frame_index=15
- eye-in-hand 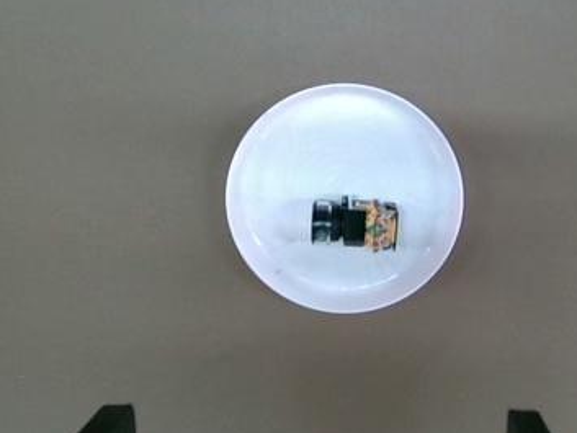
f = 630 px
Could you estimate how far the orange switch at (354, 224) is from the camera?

48.3 cm, roughly.

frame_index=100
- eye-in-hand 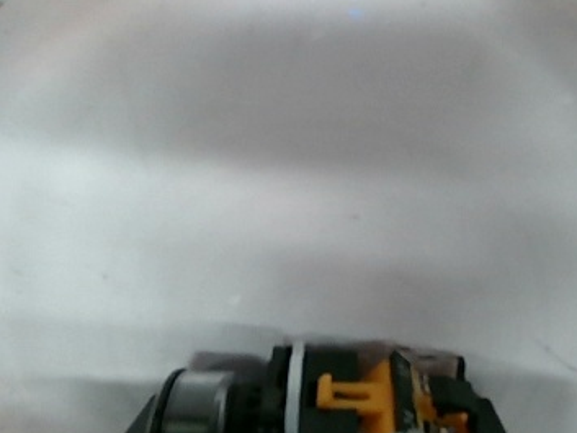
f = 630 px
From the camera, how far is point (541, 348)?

That's 14.0 cm.

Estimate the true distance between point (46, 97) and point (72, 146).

My estimate is 1.1 cm.

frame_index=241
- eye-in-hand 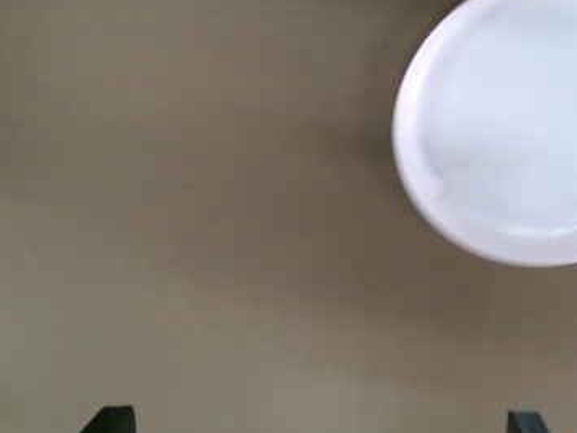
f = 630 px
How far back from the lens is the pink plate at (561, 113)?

Maybe 36.5 cm.

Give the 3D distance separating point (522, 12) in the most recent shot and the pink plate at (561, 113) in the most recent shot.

About 6.7 cm, straight-line.

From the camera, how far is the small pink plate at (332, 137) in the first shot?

Its depth is about 49.5 cm.

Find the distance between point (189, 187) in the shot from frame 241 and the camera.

About 45.1 cm.

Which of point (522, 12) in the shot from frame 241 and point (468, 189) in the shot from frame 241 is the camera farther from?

Point (468, 189) in the shot from frame 241 is the more distant one.

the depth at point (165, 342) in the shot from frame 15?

That's 56.0 cm.

